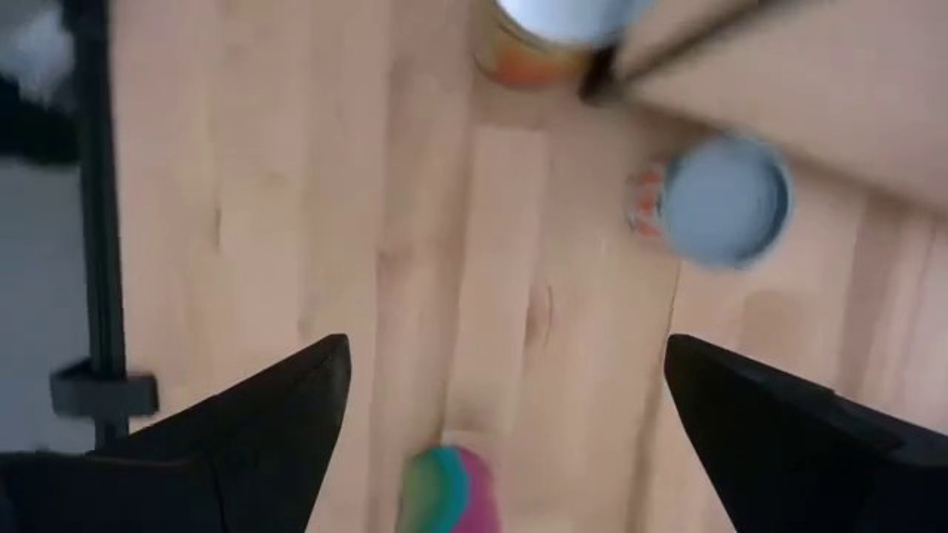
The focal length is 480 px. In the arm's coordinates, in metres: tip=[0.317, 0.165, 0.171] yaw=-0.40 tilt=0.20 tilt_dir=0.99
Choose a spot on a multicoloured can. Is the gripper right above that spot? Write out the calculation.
Multicoloured can: at (452, 481)
Where the gripper would land: (478, 249)
Error right in the image ≈ -0.016 m
Error up in the image ≈ -0.129 m
Image right, in the arm's axes = (cos(yaw), sin(yaw)) = (cos(-0.40), sin(-0.40)) = (0.921, -0.389)
Image up, in the arm's axes = (-sin(yaw), cos(yaw)) = (0.389, 0.921)
Move = error right × image right + error up × image up = -0.016 × (0.921, -0.389) + (-0.129) × (0.389, 0.921) = (-0.065, -0.113) m
Goal = tip + move = (0.317, 0.165) + (-0.065, -0.113) = (0.252, 0.052) m
Distance to move = √((-0.065)² + (-0.113)²) = 0.130 m
Lined up (within 0.02 m)? 0.130 ≥ 0.02, so no
